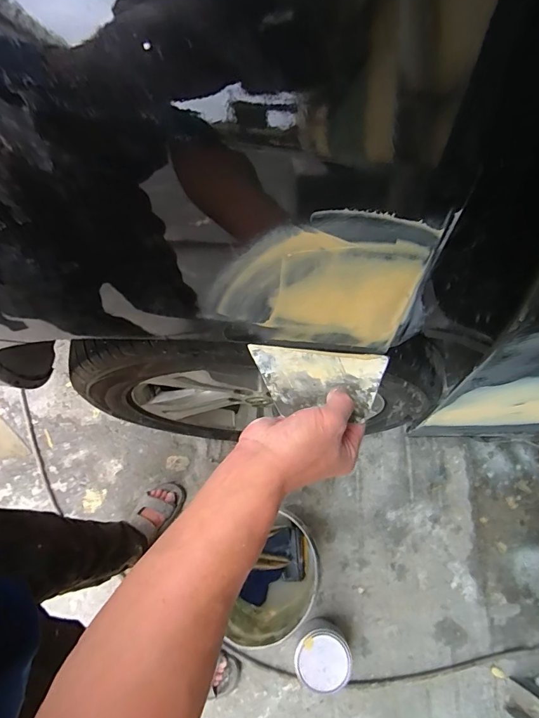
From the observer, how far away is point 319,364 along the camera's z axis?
0.388 meters

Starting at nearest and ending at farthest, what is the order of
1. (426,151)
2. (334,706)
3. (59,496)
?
(426,151), (334,706), (59,496)

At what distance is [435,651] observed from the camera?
3.125 feet

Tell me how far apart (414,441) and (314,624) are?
549 mm

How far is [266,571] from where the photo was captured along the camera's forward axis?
3.233 ft

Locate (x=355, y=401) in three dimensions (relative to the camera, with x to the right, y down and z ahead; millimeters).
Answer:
(79, 40, 366)

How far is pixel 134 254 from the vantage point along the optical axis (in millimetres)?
291

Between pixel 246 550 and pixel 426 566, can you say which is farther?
pixel 426 566

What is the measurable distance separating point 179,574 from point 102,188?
249 mm

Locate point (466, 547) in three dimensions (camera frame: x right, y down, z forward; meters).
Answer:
(0.529, 0.505, 1.036)

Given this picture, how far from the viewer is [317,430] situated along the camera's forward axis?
302mm

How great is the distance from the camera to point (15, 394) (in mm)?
1293

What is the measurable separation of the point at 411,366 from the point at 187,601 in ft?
1.506

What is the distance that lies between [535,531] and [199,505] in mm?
1123

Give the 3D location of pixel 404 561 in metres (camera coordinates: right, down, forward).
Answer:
(0.359, 0.541, 1.033)

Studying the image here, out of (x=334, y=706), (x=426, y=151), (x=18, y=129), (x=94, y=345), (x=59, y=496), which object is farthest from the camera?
(x=59, y=496)

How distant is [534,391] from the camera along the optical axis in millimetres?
273

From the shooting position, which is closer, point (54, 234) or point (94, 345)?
point (54, 234)

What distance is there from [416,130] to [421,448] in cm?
95.2

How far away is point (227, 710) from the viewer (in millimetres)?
956

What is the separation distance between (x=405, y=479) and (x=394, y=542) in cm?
17.2

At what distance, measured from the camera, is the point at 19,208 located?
262 mm

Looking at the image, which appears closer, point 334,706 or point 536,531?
point 334,706
